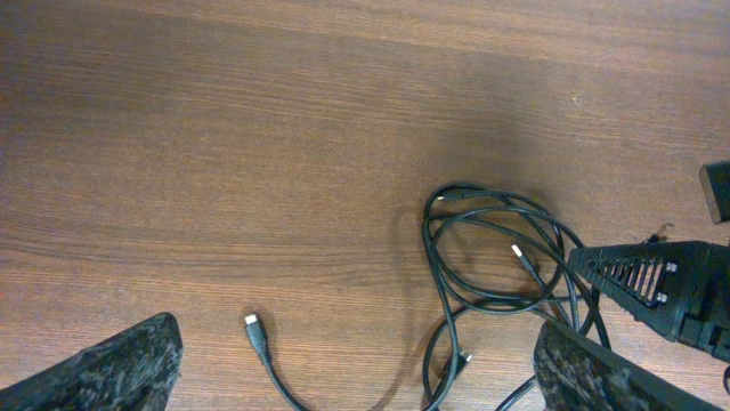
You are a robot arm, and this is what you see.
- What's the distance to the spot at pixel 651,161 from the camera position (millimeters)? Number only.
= 425
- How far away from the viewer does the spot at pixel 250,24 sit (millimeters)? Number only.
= 412
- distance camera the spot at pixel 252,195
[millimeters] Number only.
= 366
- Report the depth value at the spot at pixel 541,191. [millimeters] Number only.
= 401
